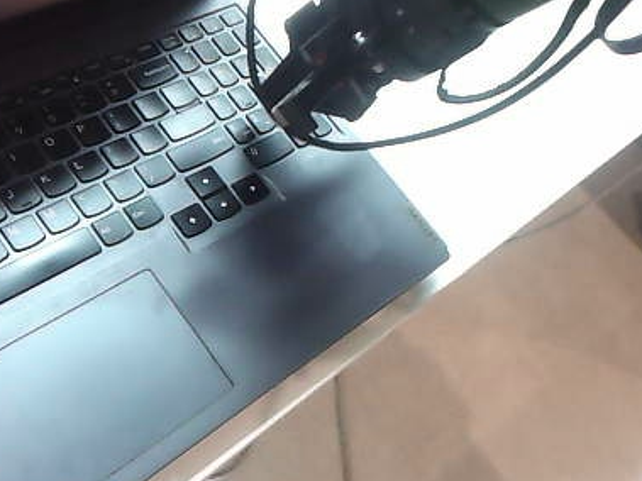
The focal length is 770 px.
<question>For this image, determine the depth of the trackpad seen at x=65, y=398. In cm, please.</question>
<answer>Approximately 35.1 centimeters.</answer>
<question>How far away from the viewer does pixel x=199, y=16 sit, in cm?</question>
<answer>Somewhere near 48.0 centimeters.</answer>
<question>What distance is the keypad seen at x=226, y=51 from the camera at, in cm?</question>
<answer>47.3 centimeters from the camera.</answer>
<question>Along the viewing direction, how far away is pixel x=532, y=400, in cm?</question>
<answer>The camera is 134.3 centimeters from pixel x=532, y=400.</answer>
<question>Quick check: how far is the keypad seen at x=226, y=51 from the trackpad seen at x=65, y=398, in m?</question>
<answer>approx 0.233 meters</answer>
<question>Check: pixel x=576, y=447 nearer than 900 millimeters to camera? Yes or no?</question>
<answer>no</answer>
